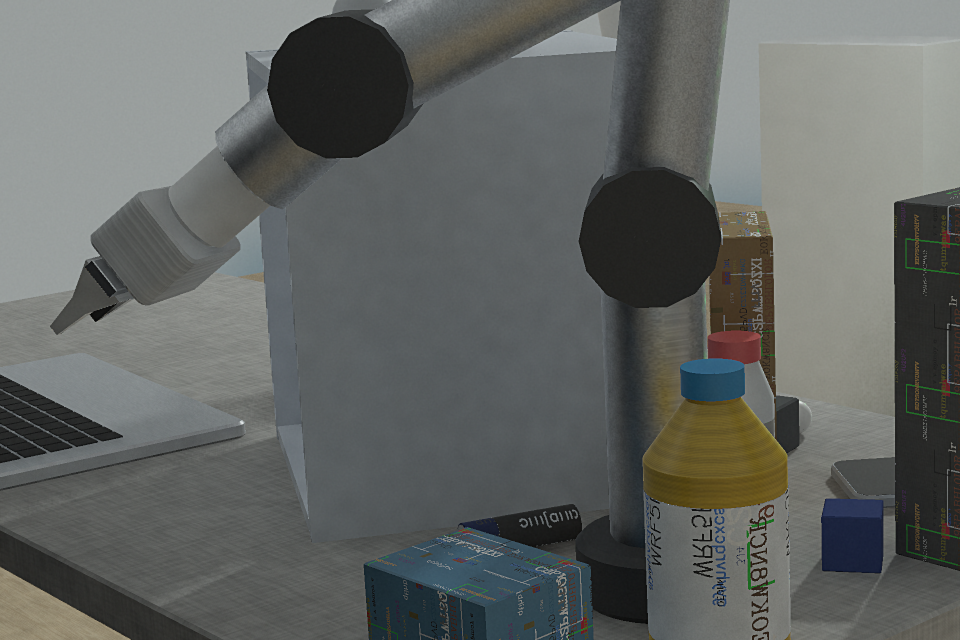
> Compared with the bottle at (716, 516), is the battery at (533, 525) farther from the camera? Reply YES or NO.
YES
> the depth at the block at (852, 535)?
37.8 in
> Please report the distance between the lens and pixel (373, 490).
41.8 in
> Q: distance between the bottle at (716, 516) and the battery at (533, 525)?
8.8 in
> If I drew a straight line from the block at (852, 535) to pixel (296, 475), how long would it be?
14.9 in
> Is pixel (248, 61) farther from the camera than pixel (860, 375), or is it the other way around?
Pixel (860, 375)
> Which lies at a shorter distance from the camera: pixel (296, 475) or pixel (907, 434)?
Pixel (907, 434)
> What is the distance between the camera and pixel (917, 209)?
36.8 in
